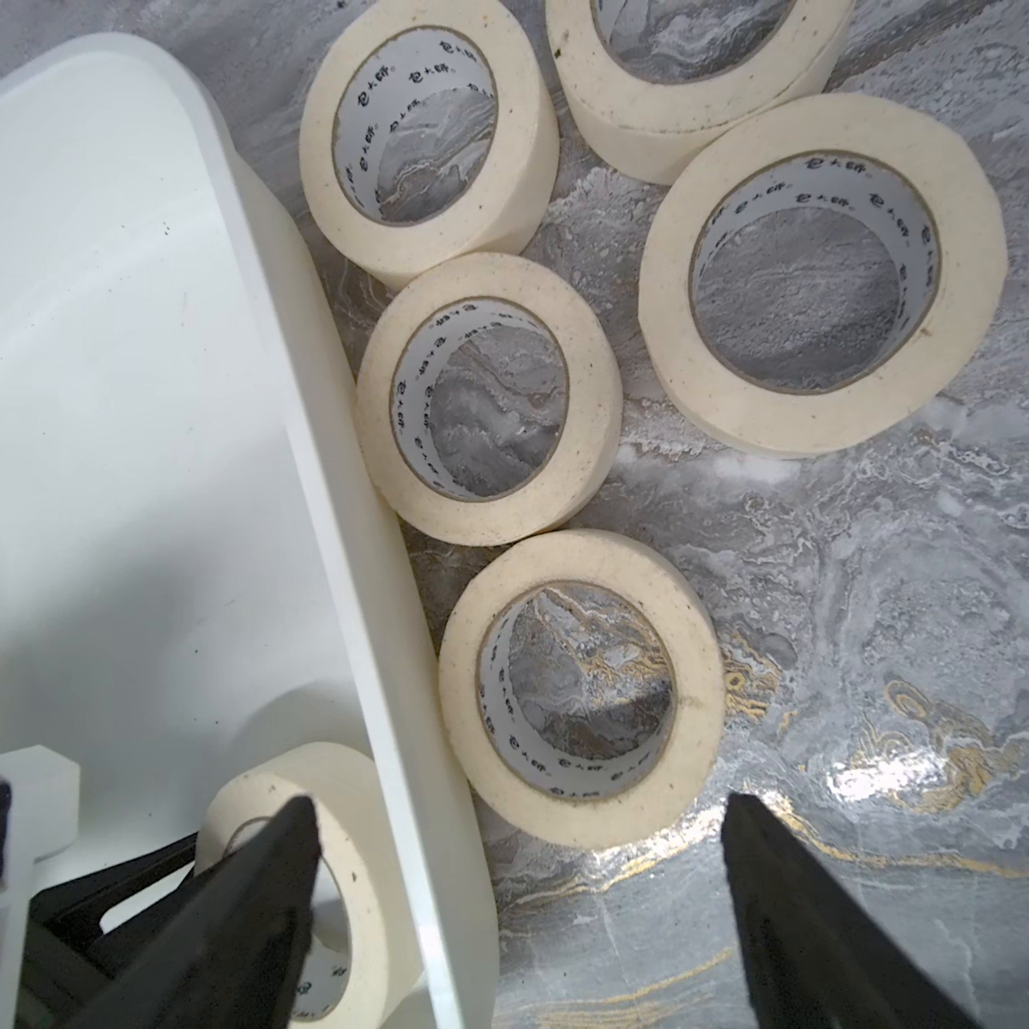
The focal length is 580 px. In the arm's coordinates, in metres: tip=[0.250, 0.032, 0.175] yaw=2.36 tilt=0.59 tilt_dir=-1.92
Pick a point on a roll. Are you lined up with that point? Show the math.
Roll: at (853, 155)
Going straight down, the gripper lands at: (633, 650)
Offset right in the picture ≈ 0.083 m
Offset up in the picture ≈ 0.172 m
Picture right, in the arm's axes = (cos(yaw), sin(yaw)) = (cos(2.36), sin(2.36)) = (-0.710, 0.704)
Picture up, in the arm's axes = (-sin(yaw), cos(yaw)) = (-0.704, -0.710)
Move = offset right * picture right + offset up * picture up = 0.083 * (-0.710, 0.704) + 0.172 * (-0.704, -0.710) = (-0.180, -0.064) m
New position = tip + move = (0.250, 0.032) + (-0.180, -0.064) = (0.070, -0.032) m
Length of the move = sqrt((-0.180)^2 + (-0.064)^2) = 0.191 m
Lined up (within 0.02 m)? 0.191 >= 0.02, so no
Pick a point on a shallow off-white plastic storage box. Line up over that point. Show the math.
Shallow off-white plastic storage box: at (81, 548)
Going straight down, the gripper lands at: (633, 650)
Offset right in the picture ≈ -0.323 m
Offset up in the picture ≈ 0.040 m
Picture right, in the arm's axes = (cos(yaw), sin(yaw)) = (cos(2.36), sin(2.36)) = (-0.710, 0.704)
Picture up, in the arm's axes = (-sin(yaw), cos(yaw)) = (-0.704, -0.710)
Move = offset right * picture right + offset up * picture up = -0.323 * (-0.710, 0.704) + 0.040 * (-0.704, -0.710) = (0.201, -0.256) m
New position = tip + move = (0.250, 0.032) + (0.201, -0.256) = (0.451, -0.224) m
Length of the move = sqrt(0.201^2 + (-0.256)^2) = 0.325 m
Lined up already (within 0.02 m)? 0.325 >= 0.02, so no
